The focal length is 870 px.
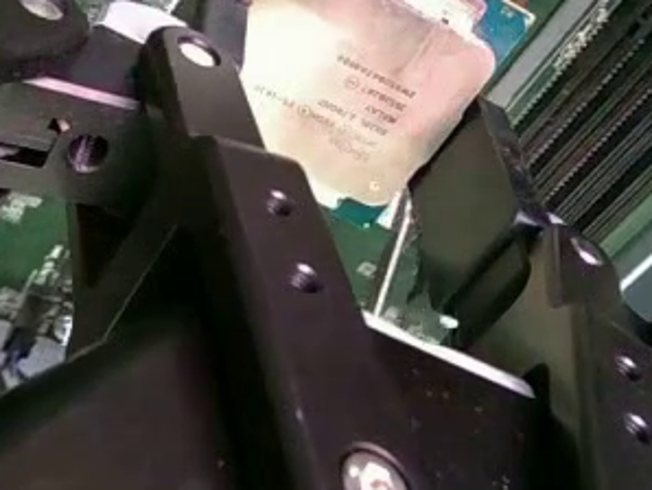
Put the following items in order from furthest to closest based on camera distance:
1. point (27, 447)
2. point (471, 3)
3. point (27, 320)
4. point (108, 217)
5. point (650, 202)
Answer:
1. point (27, 320)
2. point (650, 202)
3. point (471, 3)
4. point (108, 217)
5. point (27, 447)

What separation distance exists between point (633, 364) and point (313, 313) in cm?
4.4

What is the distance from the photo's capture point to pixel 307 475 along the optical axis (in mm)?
65

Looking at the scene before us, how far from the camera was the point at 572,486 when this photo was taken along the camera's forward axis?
3.28 inches

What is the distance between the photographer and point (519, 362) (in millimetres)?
111

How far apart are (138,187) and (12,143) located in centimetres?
1.7

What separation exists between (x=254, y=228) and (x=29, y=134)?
0.036m

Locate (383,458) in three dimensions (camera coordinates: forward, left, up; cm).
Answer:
(7.0, -0.4, -1.6)

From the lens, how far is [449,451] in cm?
8.5

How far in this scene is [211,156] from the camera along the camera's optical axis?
90mm

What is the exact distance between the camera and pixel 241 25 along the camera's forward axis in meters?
0.125

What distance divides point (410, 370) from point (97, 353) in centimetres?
3.3

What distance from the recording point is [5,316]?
24.4cm

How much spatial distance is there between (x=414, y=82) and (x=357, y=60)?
0.011m

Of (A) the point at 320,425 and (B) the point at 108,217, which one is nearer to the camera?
(A) the point at 320,425

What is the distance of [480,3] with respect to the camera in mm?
145

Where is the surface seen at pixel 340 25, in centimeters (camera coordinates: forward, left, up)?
(14.1, -0.2, 3.7)

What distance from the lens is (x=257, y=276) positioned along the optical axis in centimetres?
7.8

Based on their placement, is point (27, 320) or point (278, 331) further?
point (27, 320)

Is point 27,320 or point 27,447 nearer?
point 27,447

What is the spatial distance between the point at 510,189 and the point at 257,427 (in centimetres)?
7.8

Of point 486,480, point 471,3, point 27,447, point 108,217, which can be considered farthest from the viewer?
point 471,3

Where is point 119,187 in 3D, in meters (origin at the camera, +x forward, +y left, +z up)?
(0.111, 0.027, 0.008)
